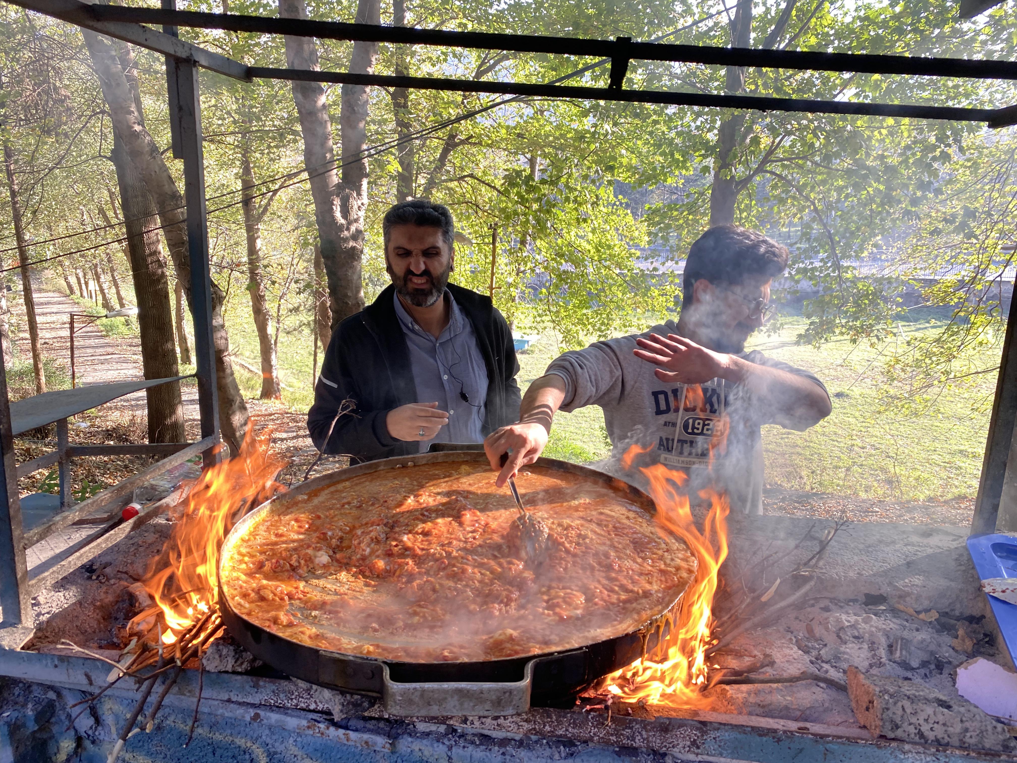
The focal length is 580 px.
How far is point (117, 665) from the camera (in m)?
1.823
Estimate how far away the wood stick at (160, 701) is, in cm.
173.2
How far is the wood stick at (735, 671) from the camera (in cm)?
198.4
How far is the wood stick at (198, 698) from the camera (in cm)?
175.4
